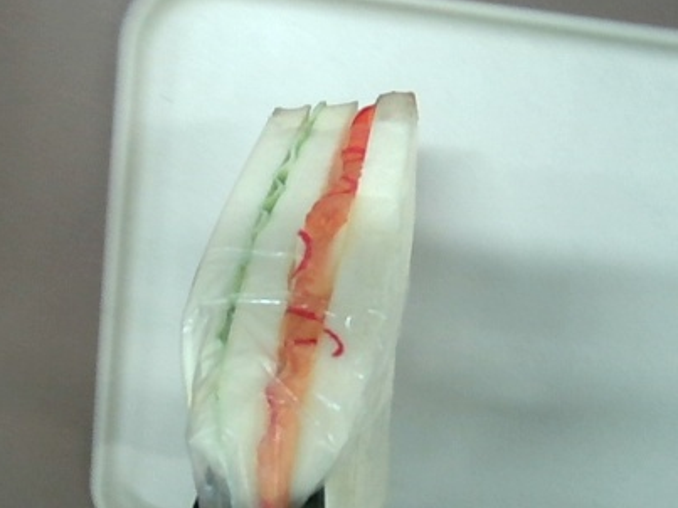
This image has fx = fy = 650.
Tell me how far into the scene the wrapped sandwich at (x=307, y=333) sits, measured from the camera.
13.9 cm or so.

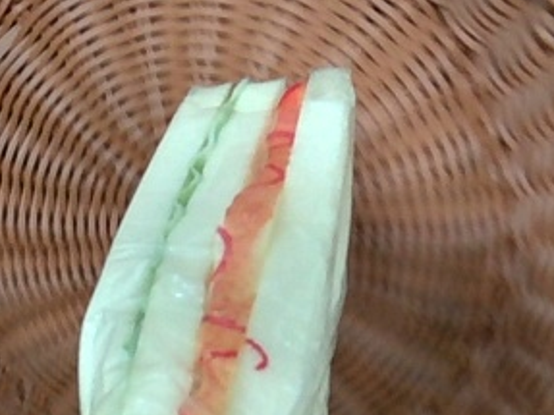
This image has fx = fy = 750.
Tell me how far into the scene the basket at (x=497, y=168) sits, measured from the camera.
27.0 cm or so.

